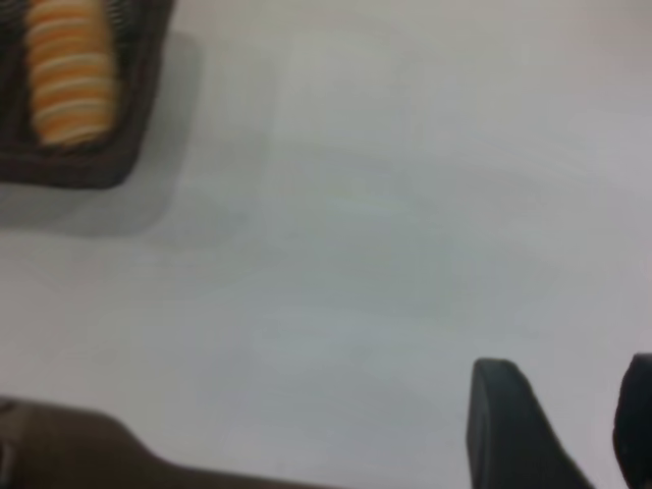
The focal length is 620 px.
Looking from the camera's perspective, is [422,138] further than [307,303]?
Yes

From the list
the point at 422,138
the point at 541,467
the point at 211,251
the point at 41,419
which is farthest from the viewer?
the point at 422,138

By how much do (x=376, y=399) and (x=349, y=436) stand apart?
3.0cm

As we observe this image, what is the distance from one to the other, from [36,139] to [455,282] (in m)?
0.333

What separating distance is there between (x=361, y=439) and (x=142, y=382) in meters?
0.149

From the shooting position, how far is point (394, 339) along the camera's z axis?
432 mm

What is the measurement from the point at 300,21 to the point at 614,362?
37.8cm

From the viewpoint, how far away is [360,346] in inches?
16.89

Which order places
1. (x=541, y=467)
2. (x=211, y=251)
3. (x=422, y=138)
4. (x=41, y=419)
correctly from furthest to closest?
(x=422, y=138)
(x=211, y=251)
(x=41, y=419)
(x=541, y=467)

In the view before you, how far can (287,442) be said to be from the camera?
1.314 feet

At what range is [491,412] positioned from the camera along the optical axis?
0.340 ft

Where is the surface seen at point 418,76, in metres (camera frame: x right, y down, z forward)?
(0.084, -0.148, 0.533)

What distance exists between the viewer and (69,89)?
44.3 centimetres

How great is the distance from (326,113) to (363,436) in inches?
10.22

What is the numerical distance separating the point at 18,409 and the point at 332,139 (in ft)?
0.978

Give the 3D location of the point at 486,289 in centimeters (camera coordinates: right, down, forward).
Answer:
(12.0, 2.9, 45.1)

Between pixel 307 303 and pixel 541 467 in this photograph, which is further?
pixel 307 303

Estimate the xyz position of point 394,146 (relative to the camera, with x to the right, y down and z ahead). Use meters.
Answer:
(0.060, -0.084, 0.502)

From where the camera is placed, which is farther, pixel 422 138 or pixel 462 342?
pixel 422 138

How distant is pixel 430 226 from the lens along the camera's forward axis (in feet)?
1.546

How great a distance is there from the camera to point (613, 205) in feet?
1.590

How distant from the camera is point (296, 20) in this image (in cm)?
55.5

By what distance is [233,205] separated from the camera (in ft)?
1.552
